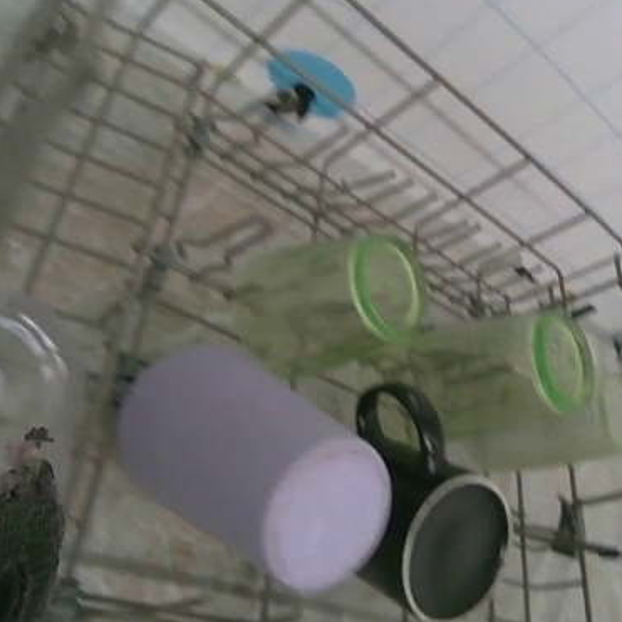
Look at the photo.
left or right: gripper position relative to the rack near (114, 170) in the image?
Right.
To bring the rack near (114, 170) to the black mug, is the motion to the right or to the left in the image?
Right.
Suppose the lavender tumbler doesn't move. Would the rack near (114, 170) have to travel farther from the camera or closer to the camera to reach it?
Closer.
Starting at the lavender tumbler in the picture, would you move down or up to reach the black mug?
Down.
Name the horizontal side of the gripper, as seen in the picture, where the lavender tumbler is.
Left.
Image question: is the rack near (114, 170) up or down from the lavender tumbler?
Up.
